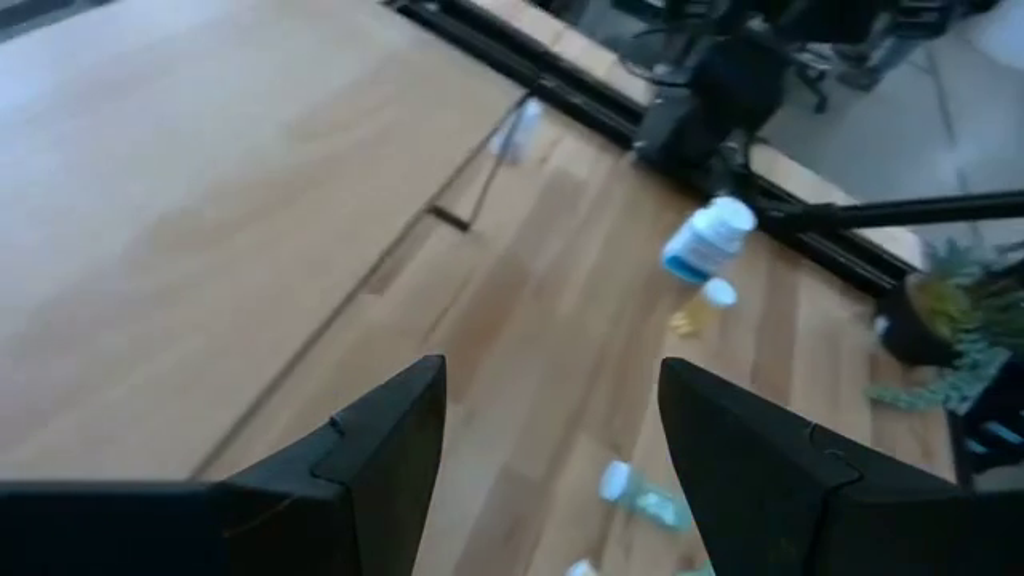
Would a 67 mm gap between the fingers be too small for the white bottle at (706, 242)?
No
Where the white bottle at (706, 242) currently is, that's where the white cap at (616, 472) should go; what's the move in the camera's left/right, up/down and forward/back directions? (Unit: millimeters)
right by 104, up by 174, forward by 110
